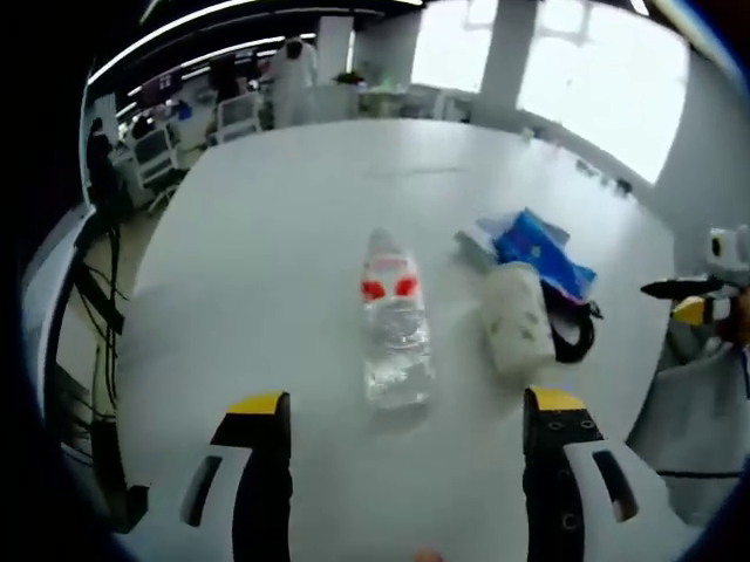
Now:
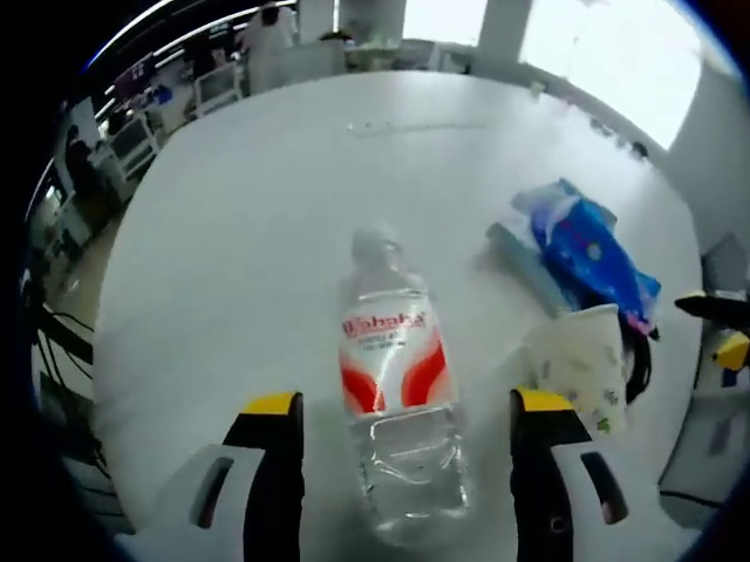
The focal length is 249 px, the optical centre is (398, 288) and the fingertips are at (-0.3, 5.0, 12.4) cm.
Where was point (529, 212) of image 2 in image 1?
[491, 230]
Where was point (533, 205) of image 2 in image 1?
[496, 226]
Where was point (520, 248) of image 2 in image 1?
[481, 252]
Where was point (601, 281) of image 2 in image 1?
[542, 272]
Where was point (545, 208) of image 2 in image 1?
[503, 226]
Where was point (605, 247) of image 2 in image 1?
[544, 248]
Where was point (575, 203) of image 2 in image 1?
[519, 216]
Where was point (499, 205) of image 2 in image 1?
[472, 227]
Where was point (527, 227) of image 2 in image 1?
[489, 240]
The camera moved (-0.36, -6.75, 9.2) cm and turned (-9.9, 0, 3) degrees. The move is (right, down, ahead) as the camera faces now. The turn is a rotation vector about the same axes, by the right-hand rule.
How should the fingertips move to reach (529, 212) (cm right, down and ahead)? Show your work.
Match in image 1: (491, 230)
Lens distortion: too large to triangulate
Estimated depth ≈ 22.1 cm
Right of the camera ≈ 13.4 cm
Down from the camera ≈ -7.8 cm
From the fingertips = (right, down, depth) − fingertips = (13.4, -7.8, 22.1) − (-0.3, 5.0, 12.4) = (13.7, -12.8, 9.7) cm
Would the fingertips close on that exact spot? no
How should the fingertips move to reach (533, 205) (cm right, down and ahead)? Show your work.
Match in image 1: (496, 226)
Lens distortion: too large to triangulate
Estimated depth ≈ 22.8 cm
Right of the camera ≈ 14.5 cm
Down from the camera ≈ -8.9 cm
From the fingertips = (right, down, depth) − fingertips = (14.5, -8.9, 22.8) − (-0.3, 5.0, 12.4) = (14.8, -13.9, 10.4) cm
Would the fingertips close on that exact spot? no
